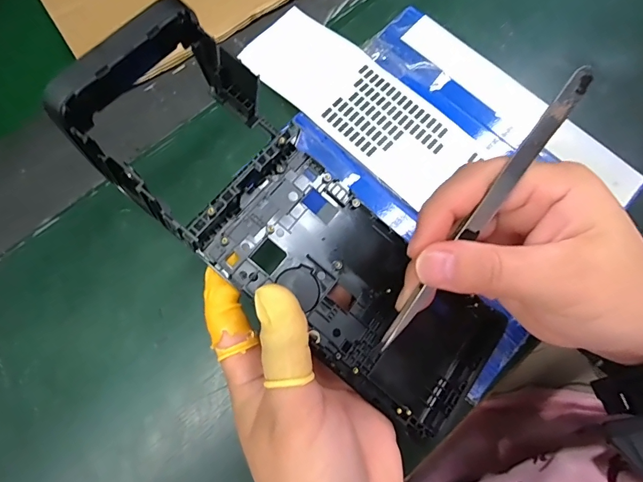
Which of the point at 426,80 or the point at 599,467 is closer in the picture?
the point at 599,467

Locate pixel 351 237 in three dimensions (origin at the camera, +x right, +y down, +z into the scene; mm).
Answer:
(15, -2, 203)

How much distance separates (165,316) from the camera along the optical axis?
245 mm

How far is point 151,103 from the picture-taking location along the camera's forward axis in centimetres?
27.7

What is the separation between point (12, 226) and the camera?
0.820 feet

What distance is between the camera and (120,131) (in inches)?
10.46

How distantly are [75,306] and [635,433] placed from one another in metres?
0.30

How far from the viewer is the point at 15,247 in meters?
0.25

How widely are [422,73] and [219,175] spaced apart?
16.2 cm

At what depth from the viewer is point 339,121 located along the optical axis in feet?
0.89

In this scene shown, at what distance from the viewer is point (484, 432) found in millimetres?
322

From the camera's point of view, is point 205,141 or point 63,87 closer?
point 63,87

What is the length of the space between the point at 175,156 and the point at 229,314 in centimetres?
13.9

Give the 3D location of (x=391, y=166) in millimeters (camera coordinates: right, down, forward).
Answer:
(46, -50, 265)

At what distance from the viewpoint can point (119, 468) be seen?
0.735 ft

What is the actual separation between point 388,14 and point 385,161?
0.417 feet

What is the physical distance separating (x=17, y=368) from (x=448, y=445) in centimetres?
30.1

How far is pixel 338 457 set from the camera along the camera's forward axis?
0.489 feet

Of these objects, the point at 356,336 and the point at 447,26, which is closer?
the point at 356,336

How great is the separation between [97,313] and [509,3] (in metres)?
0.38

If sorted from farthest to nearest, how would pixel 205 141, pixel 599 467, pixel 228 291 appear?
pixel 205 141 → pixel 599 467 → pixel 228 291

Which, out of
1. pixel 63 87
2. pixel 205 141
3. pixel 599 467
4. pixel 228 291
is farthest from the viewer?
pixel 205 141

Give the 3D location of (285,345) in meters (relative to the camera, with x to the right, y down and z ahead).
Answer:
(-0.014, 0.041, 0.155)
